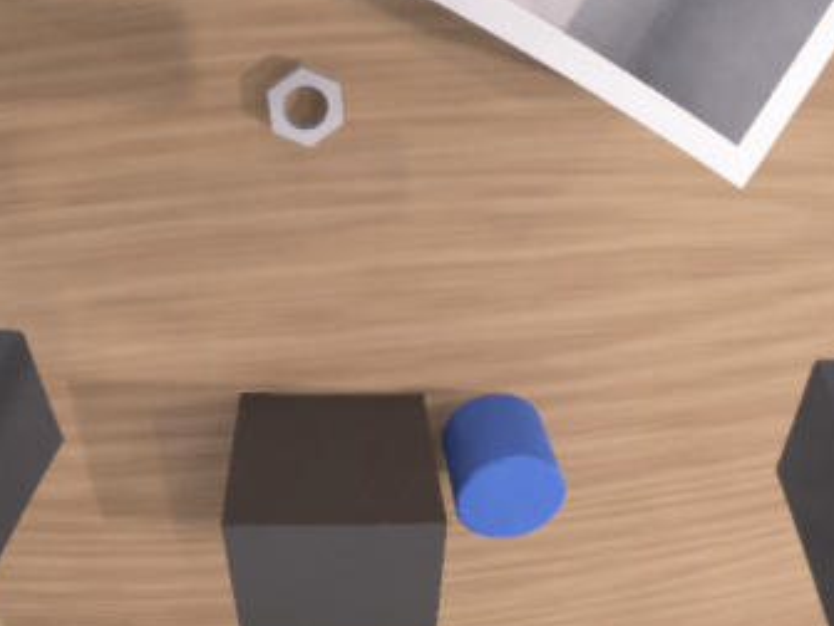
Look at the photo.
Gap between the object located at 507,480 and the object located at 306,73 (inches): 3.5 inches
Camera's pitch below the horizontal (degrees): 60 degrees
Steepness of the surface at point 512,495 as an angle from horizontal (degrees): 0 degrees
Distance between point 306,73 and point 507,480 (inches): 4.5 inches
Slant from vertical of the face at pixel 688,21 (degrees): 0 degrees
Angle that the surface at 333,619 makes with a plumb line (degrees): 90 degrees
